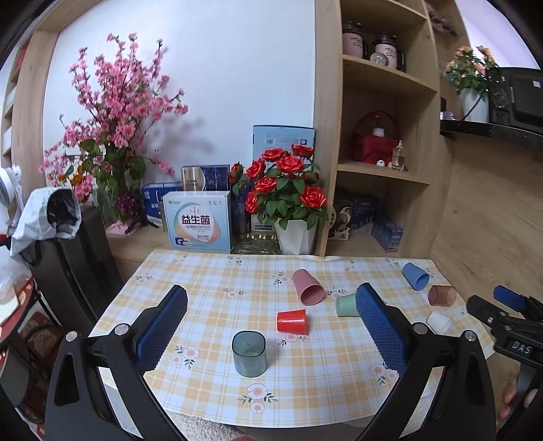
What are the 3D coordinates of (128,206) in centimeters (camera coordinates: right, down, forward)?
(-76.8, -10.4, 93.9)

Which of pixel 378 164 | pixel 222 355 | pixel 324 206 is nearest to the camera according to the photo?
pixel 222 355

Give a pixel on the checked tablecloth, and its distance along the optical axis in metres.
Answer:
(210, 383), 0.321 metres

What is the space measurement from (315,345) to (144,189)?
3.418 ft

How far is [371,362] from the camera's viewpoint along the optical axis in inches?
14.22

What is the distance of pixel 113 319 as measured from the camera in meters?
0.418

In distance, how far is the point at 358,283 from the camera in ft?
2.084

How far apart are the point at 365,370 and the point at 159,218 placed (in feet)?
3.649

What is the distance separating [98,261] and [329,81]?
1.121 m

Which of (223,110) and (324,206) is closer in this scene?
(324,206)

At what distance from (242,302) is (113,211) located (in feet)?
2.906

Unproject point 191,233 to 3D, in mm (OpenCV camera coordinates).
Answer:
(-324, 34, 825)

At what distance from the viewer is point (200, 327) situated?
458mm

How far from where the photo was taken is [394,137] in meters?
0.833

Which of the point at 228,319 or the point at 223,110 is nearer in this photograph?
the point at 228,319

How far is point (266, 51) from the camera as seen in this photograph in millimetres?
742

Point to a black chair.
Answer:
(71, 264)

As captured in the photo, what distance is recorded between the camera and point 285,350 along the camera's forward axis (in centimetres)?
41.4

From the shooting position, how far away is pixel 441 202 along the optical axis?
650 millimetres

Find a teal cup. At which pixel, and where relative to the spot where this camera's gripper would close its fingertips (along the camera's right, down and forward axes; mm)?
(249, 353), offset (-37, 191, 187)
